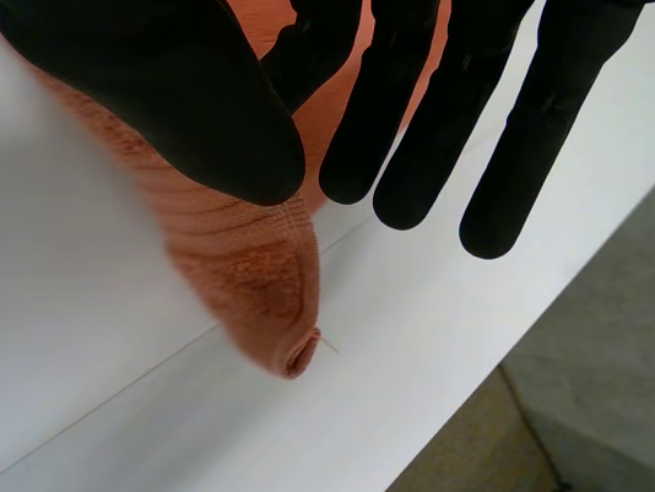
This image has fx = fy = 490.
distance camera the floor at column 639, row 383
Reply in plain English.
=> Measured from the camera, the floor at column 639, row 383 is 96.6 cm away.
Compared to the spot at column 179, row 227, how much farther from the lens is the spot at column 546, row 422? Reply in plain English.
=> Relative to the spot at column 179, row 227, the spot at column 546, row 422 is further back by 109.2 cm.
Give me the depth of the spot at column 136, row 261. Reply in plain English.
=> Measured from the camera, the spot at column 136, row 261 is 20.1 cm away.
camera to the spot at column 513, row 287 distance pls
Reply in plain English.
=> The camera's distance to the spot at column 513, row 287 comes out to 31.7 cm.
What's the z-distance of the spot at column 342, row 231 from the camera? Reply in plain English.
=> The camera's distance to the spot at column 342, row 231 comes out to 25.2 cm.
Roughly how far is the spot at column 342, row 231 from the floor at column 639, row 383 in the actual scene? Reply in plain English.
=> Straight-line distance, the spot at column 342, row 231 to the floor at column 639, row 383: 99.6 cm.
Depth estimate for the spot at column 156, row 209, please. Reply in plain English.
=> Along the camera's viewing axis, the spot at column 156, row 209 is 19.4 cm out.
